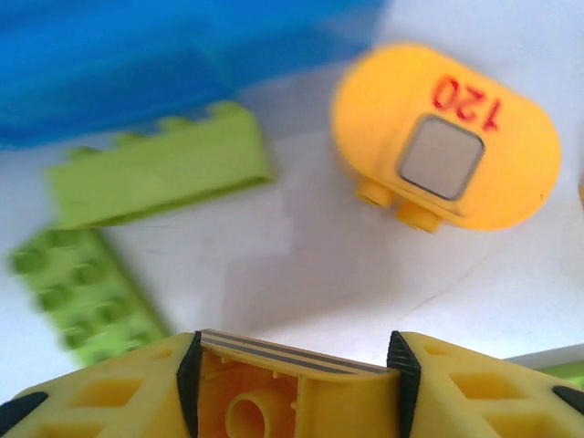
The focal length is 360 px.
[request] From this vantage point, how far off is the surface at 461,111?
1. 763 millimeters
2. 192 millimeters
3. 382 millimeters
4. 96 millimeters
[reply] 4. 96 millimeters
[request] What is the depth value of the surface at 0,335?
1. 78 millimeters
2. 43 millimeters
3. 141 millimeters
[reply] 3. 141 millimeters
[request] What's nearer the camera in this picture, the surface at 301,324 or the surface at 340,37?
1. the surface at 301,324
2. the surface at 340,37
[reply] 2. the surface at 340,37
[request] What's the z-distance of the surface at 31,338 from the camera?
1. 141 millimeters
2. 99 millimeters
3. 70 millimeters
4. 50 millimeters
[reply] 1. 141 millimeters
